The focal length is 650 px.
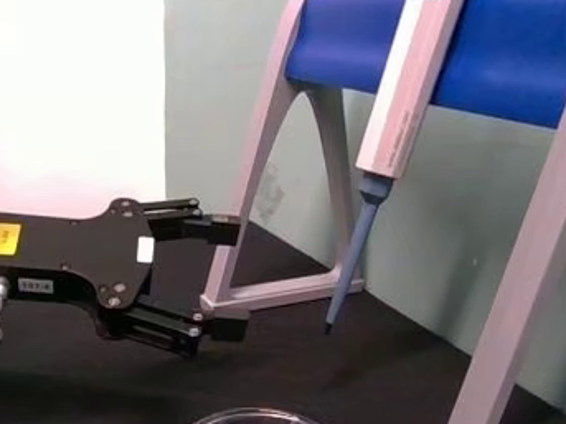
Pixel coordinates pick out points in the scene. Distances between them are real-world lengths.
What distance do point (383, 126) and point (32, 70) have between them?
72.8cm

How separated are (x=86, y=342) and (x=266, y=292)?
6.75 inches

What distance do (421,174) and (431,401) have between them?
7.96 inches

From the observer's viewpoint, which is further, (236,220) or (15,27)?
(15,27)

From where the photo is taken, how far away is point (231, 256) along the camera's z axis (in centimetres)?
54.1

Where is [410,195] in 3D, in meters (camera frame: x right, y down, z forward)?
(0.110, -0.013, 0.586)

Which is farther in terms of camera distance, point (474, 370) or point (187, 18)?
point (187, 18)

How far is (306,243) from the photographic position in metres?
0.740

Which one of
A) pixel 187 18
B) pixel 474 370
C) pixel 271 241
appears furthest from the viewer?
pixel 187 18

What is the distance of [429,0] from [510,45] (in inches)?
1.98

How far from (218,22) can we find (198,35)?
0.062 meters

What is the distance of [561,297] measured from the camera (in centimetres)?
46.1

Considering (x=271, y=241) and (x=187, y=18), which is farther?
(x=187, y=18)

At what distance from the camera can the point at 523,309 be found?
31.9cm

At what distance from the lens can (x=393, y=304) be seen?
0.615m

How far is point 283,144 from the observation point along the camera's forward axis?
0.762 meters

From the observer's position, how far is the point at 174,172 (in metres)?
1.050

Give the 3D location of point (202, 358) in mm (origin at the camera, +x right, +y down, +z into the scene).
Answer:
(-62, 113, 486)

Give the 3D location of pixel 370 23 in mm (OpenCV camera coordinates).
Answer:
(57, -123, 452)

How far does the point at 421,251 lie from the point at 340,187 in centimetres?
9.2

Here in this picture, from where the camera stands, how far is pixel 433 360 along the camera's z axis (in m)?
0.518

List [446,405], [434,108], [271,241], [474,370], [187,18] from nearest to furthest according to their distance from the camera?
[474,370], [446,405], [434,108], [271,241], [187,18]

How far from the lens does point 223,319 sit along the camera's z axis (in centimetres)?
32.3
